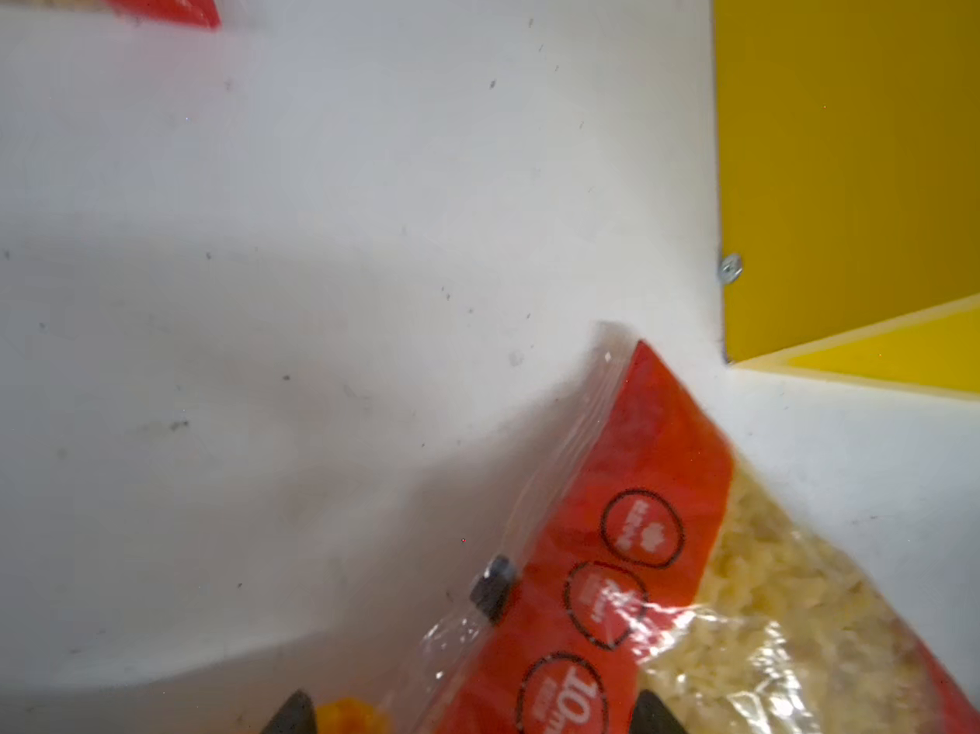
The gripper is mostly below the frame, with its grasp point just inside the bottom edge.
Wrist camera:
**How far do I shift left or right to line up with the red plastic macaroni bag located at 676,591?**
5.8 cm to the right

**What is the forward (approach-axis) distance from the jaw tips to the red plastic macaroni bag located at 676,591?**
About 4.6 cm

